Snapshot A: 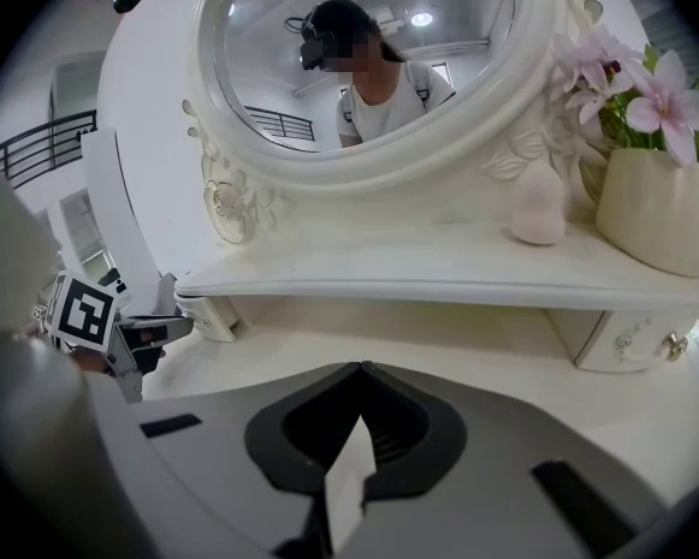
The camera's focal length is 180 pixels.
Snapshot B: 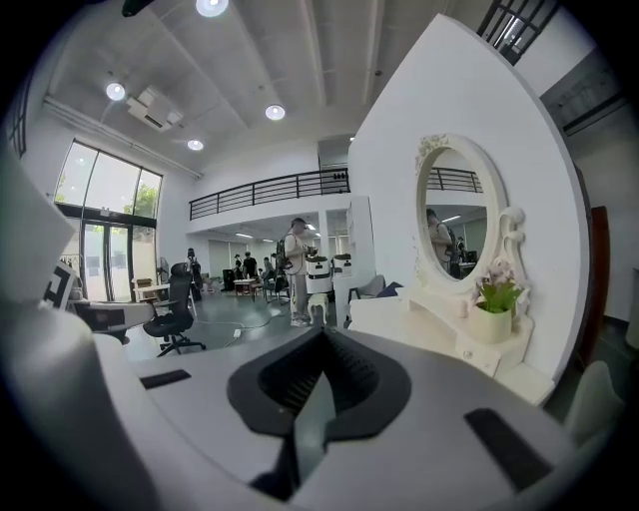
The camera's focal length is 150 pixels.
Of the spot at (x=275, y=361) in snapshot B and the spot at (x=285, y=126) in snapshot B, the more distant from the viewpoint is the spot at (x=285, y=126) in snapshot B.
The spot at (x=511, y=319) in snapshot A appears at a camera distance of 14.2 centimetres.
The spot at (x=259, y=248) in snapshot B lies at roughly 581.0 centimetres from the camera.
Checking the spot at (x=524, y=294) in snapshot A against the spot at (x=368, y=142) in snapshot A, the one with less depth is the spot at (x=524, y=294) in snapshot A.
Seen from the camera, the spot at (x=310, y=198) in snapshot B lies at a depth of 408.2 centimetres.
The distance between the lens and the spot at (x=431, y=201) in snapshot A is 16.7 centimetres.
